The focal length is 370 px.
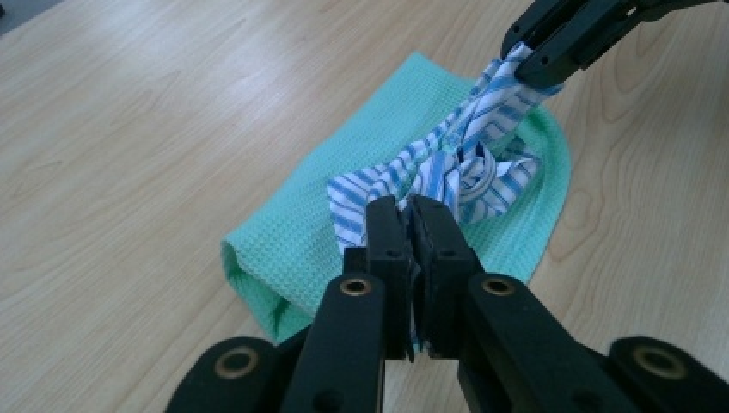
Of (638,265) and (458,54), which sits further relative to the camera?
(458,54)

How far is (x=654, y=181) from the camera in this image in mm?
189

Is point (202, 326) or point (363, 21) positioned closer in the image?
point (202, 326)

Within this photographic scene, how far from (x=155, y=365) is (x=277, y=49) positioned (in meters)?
0.221

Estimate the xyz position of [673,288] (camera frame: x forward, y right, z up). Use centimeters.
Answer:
(16.1, 13.4, -3.5)

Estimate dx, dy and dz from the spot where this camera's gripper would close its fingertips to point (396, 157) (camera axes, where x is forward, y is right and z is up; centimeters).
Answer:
(8.0, 0.7, 3.3)

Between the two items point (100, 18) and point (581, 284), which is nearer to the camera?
point (581, 284)

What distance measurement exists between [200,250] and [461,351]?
0.156 metres

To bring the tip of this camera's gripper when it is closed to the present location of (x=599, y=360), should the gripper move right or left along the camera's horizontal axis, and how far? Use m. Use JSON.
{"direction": "right", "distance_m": 0.027}

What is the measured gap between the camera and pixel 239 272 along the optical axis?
174 millimetres

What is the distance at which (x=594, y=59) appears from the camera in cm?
14.0

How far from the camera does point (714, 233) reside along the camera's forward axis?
172mm

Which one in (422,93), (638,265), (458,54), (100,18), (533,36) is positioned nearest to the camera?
(533,36)

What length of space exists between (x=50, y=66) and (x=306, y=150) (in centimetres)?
23.7

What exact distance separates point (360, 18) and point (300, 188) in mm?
174

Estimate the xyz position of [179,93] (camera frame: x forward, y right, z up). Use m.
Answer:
(0.259, -0.129, 0.079)

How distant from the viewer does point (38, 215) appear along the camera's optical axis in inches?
8.38

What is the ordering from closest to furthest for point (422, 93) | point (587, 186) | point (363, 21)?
point (587, 186)
point (422, 93)
point (363, 21)

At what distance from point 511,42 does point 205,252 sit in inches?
6.78

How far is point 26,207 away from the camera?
0.217m

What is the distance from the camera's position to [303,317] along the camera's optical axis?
6.52 inches

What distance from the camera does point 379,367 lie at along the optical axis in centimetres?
5.3

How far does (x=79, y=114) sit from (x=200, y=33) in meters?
0.107

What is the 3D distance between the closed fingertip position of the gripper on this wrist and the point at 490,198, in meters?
0.069

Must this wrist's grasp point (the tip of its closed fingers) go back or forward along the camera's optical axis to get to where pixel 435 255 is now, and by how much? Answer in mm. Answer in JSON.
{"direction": "back", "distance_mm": 37}

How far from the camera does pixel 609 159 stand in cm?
19.8

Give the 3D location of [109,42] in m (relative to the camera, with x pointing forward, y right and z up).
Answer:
(0.303, -0.209, 0.135)
